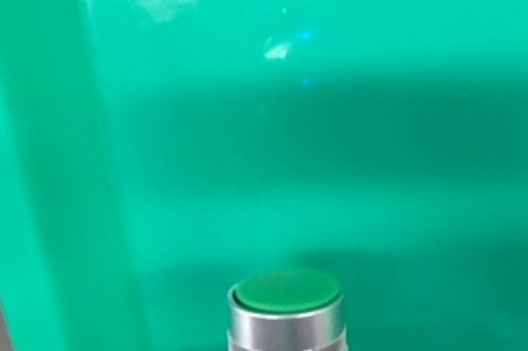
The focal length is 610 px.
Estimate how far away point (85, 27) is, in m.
0.154
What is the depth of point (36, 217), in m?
0.146
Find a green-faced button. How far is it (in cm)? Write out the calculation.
Pixel: (299, 290)
Edge pixels: (235, 290), (339, 290)
Span in the image = 339 − 235 = 104 px
Real span ≈ 2.5 cm
Distance from the camera = focal length × real span ÷ span in the image = 610 × 2.5 ÷ 104 = 14.7 cm
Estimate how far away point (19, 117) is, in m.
0.140
